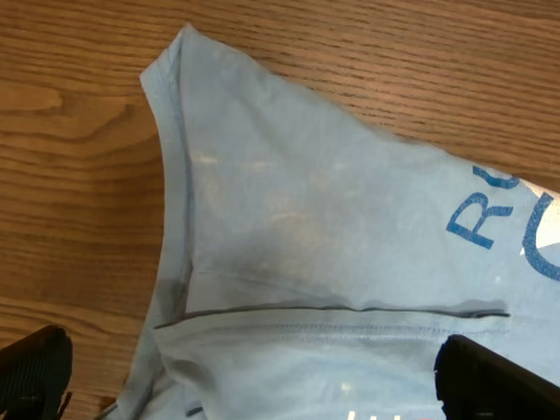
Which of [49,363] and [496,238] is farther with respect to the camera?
[496,238]

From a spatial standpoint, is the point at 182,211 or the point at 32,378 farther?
the point at 182,211

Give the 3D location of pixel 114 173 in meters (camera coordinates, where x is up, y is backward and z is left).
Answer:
(0.020, -0.212, 0.093)

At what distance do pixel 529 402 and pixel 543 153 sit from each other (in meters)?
0.203

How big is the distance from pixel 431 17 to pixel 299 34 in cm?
7.1

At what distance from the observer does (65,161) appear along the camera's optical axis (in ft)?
0.685

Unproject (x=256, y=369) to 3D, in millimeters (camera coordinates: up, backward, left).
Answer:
(-95, -229, 14)

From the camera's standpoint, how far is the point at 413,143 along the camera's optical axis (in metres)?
0.219

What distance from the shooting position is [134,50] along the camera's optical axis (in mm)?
203

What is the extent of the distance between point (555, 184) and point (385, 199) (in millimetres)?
102

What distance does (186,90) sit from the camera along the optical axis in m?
0.205

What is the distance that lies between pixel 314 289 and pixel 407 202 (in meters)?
0.071

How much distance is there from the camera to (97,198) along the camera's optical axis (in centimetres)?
21.3

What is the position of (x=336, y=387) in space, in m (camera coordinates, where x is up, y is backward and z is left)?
(-0.101, -0.222, -0.032)

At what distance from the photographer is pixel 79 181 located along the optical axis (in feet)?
0.692

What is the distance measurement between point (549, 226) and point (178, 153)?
211 mm

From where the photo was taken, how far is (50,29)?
19.8 cm

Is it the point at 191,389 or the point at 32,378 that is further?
the point at 191,389

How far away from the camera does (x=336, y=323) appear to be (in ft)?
0.732

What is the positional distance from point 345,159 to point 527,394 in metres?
0.158

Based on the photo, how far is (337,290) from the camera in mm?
221
